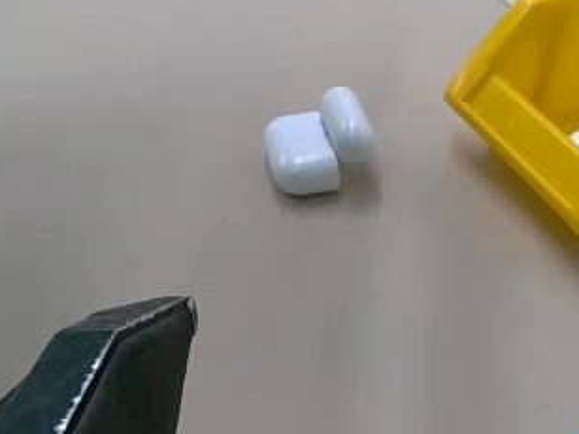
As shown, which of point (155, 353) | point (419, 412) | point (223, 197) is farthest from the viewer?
point (223, 197)

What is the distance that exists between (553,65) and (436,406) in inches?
8.00

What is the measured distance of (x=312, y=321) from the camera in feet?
0.991

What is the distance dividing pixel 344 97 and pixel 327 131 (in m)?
0.018

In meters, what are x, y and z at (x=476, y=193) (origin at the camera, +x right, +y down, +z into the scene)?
(0.091, -0.011, 0.355)

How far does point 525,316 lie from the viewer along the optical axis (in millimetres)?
298

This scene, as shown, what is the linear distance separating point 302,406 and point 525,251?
126mm

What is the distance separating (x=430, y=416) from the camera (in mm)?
265

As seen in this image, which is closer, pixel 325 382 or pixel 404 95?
pixel 325 382

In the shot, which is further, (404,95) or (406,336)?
(404,95)

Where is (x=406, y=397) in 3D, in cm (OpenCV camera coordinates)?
(4.4, 6.7, 27.2)

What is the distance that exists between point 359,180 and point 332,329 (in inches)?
3.71

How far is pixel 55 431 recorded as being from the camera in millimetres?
64

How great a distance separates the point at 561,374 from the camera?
0.275 metres

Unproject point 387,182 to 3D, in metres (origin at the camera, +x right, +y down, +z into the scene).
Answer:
(0.049, -0.017, 0.365)

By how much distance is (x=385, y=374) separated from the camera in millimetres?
281

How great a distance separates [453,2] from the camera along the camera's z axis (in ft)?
1.661

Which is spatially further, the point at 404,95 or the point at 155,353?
the point at 404,95

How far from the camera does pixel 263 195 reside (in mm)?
362

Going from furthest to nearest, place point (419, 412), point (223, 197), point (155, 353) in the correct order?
point (223, 197) > point (419, 412) > point (155, 353)

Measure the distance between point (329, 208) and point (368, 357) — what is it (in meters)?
0.089

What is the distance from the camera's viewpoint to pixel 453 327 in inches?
11.64
